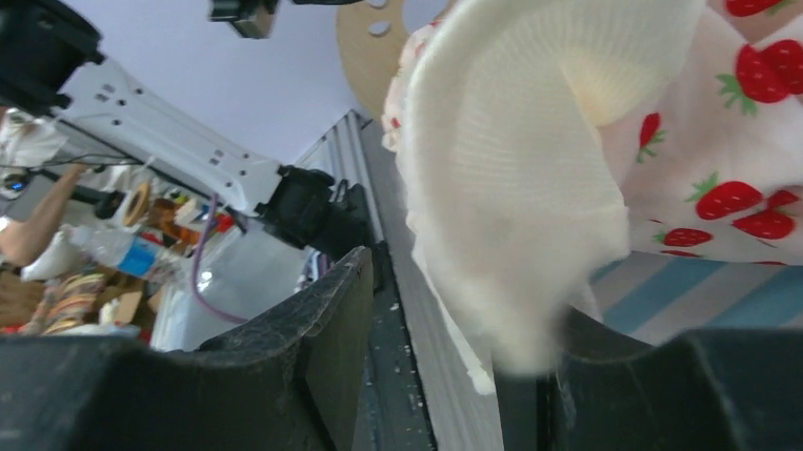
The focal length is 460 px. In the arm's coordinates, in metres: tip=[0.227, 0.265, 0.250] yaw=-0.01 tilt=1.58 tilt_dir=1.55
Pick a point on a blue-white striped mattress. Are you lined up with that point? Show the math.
Blue-white striped mattress: at (666, 295)
Spot straight below the gripper: (645, 421)
Offset right in the picture ≈ 0.048 m
Offset up in the picture ≈ 0.038 m
Picture right, in the arm's axes = (cos(yaw), sin(yaw)) = (cos(-0.01), sin(-0.01)) = (1.000, -0.010)
Picture up, in the arm's axes = (-sin(yaw), cos(yaw)) = (0.010, 1.000)
Move = offset right * picture right + offset up * picture up = 0.048 * (1.000, -0.010) + 0.038 * (0.010, 1.000) = (0.048, 0.038) m
Goal = tip + move = (0.227, 0.265) + (0.048, 0.038) = (0.275, 0.303) m
Length of the move = sqrt(0.048^2 + 0.038^2) = 0.061 m
Lined up (within 0.02 m)? 0.061 >= 0.02, so no
